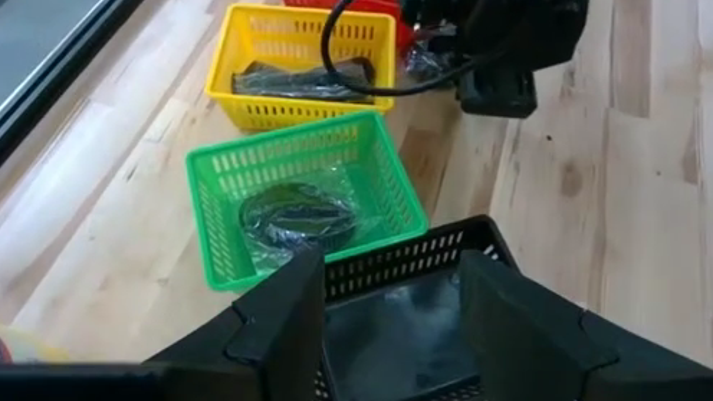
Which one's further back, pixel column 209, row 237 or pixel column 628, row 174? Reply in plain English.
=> That would be pixel column 628, row 174.
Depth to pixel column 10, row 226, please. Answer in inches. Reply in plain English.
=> About 14.2in.
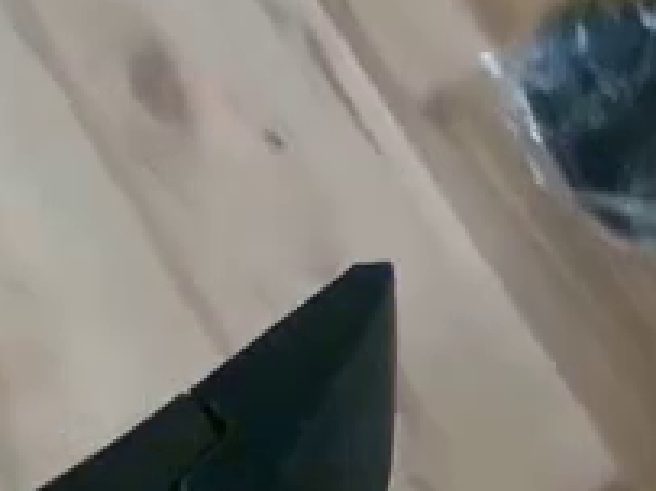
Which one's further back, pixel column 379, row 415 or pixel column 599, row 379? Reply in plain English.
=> That would be pixel column 599, row 379.
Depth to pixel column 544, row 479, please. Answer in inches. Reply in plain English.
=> About 13.8in.
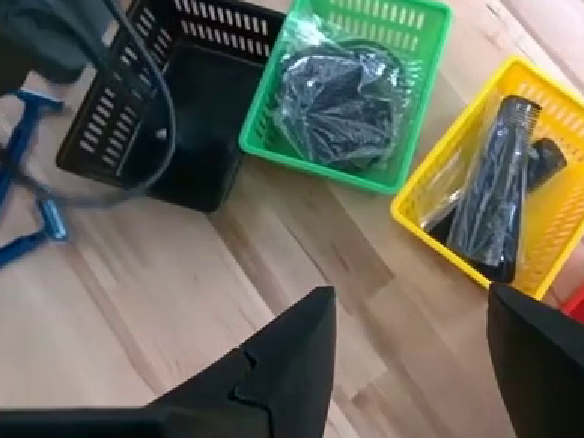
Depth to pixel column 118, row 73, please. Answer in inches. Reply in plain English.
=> About 14.2in.
